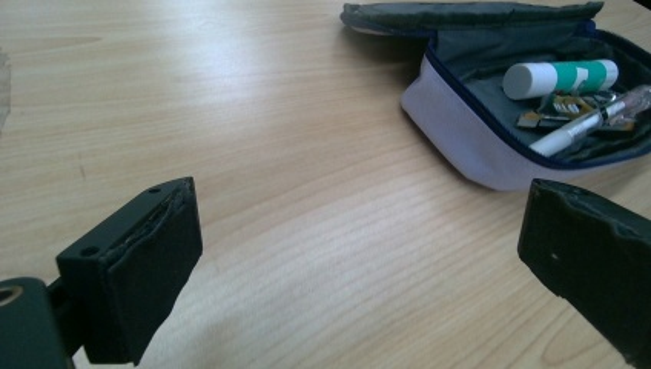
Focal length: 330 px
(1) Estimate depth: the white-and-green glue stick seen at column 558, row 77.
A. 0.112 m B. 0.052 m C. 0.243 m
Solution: C
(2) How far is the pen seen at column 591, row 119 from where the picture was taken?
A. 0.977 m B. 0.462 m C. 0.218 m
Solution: C
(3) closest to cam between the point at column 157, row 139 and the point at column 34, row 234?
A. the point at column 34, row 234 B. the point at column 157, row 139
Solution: A
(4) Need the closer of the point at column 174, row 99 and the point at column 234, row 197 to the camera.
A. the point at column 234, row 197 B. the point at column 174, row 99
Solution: A
